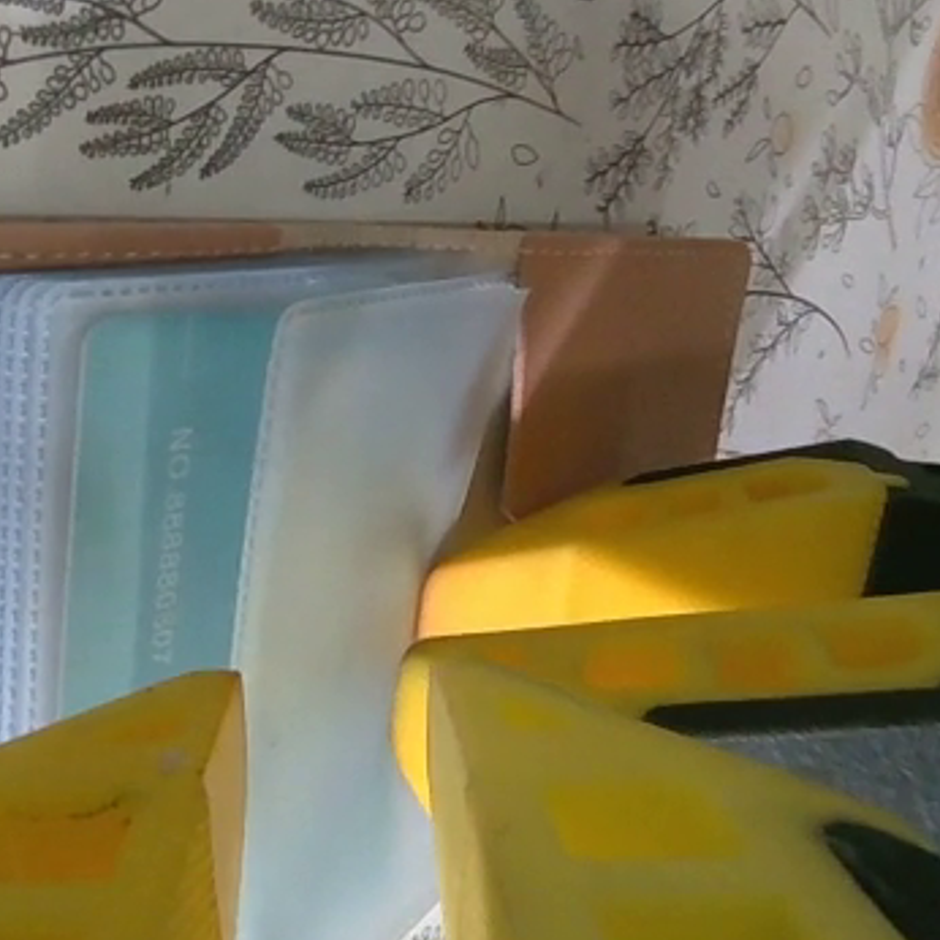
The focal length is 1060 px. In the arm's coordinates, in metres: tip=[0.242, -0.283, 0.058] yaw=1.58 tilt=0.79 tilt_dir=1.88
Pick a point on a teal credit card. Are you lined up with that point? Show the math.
Teal credit card: pixel (175, 381)
Where the gripper would land if lowered straight down: (154, 608)
Offset right in the picture ≈ 0.003 m
Offset up in the picture ≈ 0.025 m
Picture right, in the arm's axes = (cos(yaw), sin(yaw)) = (cos(1.58), sin(1.58)) = (-0.009, 1.000)
Picture up, in the arm's axes = (-sin(yaw), cos(yaw)) = (-1.000, -0.009)
Move = offset right × picture right + offset up × picture up = 0.003 × (-0.009, 1.000) + 0.025 × (-1.000, -0.009) = (-0.025, 0.003) m
Target = tip + move = (0.242, -0.283) + (-0.025, 0.003) = (0.217, -0.280) m
Distance to move = √((-0.025)² + 0.003²) = 0.025 m
Lined up (within 0.02 m)? 0.025 ≥ 0.02, so no
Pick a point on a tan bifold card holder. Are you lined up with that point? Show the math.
Tan bifold card holder: pixel (626, 316)
Where the gripper would land if lowered straight down: (154, 608)
Offset right in the picture ≈ 0.091 m
Offset up in the picture ≈ 0.016 m
Picture right, in the arm's axes = (cos(yaw), sin(yaw)) = (cos(1.58), sin(1.58)) = (-0.009, 1.000)
Picture up, in the arm's axes = (-sin(yaw), cos(yaw)) = (-1.000, -0.009)
Move = offset right × picture right + offset up × picture up = 0.091 × (-0.009, 1.000) + 0.016 × (-1.000, -0.009) = (-0.017, 0.091) m
Target = tip + move = (0.242, -0.283) + (-0.017, 0.091) = (0.225, -0.192) m
Distance to move = √((-0.017)² + 0.091²) = 0.093 m
Lined up (within 0.02 m)? 0.093 ≥ 0.02, so no
